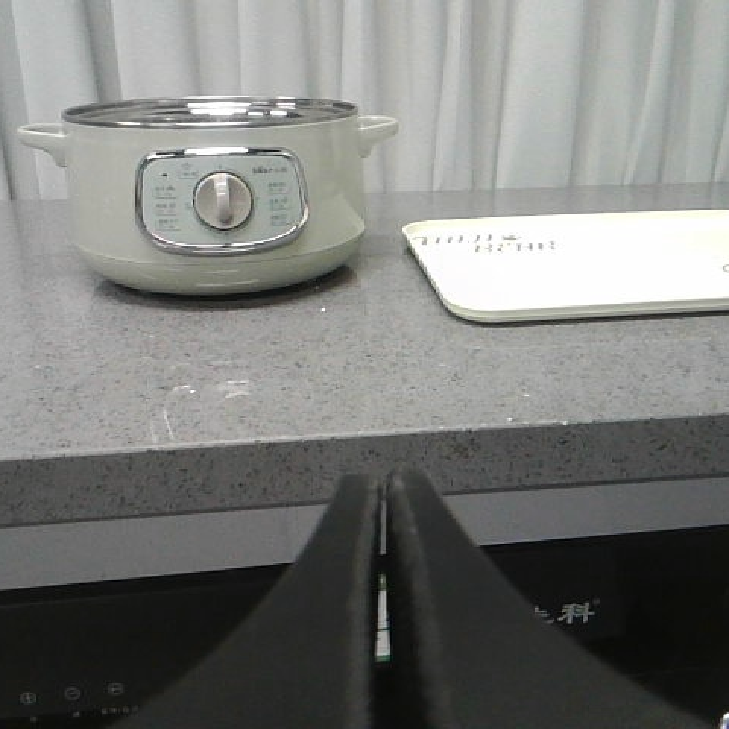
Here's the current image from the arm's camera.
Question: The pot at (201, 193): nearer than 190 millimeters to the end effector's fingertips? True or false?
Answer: false

